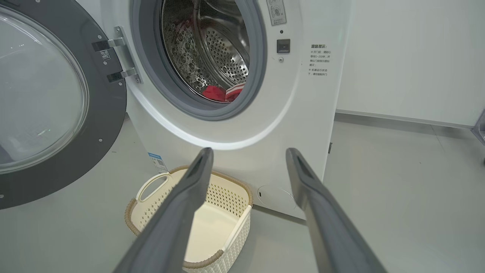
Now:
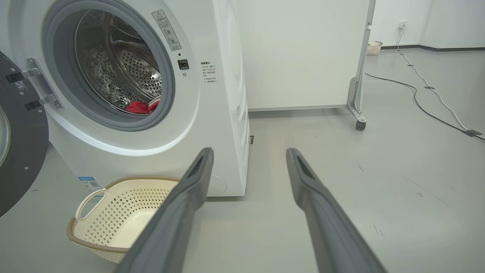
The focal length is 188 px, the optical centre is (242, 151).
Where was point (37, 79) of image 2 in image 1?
[122, 50]
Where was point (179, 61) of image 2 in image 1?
[279, 41]
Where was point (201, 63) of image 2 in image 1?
[311, 47]
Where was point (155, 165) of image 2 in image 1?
[220, 161]
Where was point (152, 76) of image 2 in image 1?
[232, 59]
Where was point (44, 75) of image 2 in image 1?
[128, 46]
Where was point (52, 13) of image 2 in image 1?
out of view
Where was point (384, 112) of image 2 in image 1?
out of view
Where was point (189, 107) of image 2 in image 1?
[276, 103]
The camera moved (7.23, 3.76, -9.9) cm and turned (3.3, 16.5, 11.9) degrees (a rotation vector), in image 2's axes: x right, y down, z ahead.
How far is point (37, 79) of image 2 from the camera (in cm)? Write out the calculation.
Match in image 1: (122, 50)
Lens distortion: too large to triangulate
Estimated depth ≈ 43.9 cm
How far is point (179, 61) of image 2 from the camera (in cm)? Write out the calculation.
Match in image 1: (279, 41)
Lens distortion: small
With the camera's turn undone = (279, 41) rotated by (-3.3, -16.5, -11.9) degrees = (203, 55)
Parallax in x = 203 − 179 = 24 px
Pixels from centre = 203 − 242 = -39 px
Depth = (focal length × move right − pixels from centre × move ahead) / parallax = (188 × 7.23 − (-39) × (-9.9)) / 24 = (1359.24 − 386.1) / 24 = 973.14 / 24 = 40.5 cm
